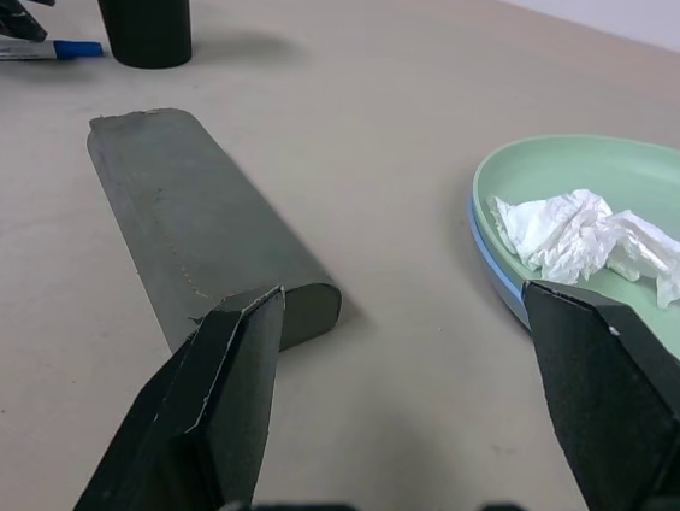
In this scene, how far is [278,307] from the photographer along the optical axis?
9.9cm

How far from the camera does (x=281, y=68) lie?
38.3 cm

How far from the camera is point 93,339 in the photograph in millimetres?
168

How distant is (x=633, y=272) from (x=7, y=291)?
247mm

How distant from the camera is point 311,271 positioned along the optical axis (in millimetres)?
164

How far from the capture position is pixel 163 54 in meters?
0.36

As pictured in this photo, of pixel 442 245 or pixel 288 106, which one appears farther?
pixel 288 106

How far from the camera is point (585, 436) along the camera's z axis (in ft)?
0.25

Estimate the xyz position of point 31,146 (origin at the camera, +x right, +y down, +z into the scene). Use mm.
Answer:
(-171, -60, 262)

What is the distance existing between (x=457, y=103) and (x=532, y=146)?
12.8cm

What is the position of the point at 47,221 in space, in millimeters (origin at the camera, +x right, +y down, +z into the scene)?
(-133, -16, 215)

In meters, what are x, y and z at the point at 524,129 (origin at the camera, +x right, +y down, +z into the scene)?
(0.132, -0.091, 0.336)

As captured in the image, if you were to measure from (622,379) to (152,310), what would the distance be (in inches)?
6.26

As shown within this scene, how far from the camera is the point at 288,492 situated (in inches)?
5.25

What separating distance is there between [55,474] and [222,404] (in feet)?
0.33

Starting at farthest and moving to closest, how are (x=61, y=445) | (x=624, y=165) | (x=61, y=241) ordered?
(x=624, y=165) → (x=61, y=241) → (x=61, y=445)

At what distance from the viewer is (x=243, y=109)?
0.32 metres

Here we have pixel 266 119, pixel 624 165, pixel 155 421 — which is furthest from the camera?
pixel 266 119

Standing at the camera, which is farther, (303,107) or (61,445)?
(303,107)

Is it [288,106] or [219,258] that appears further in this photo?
[288,106]

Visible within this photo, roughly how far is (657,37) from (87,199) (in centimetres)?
65.0

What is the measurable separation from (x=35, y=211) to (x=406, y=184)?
0.18 metres

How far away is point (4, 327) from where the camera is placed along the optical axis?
16.8 cm
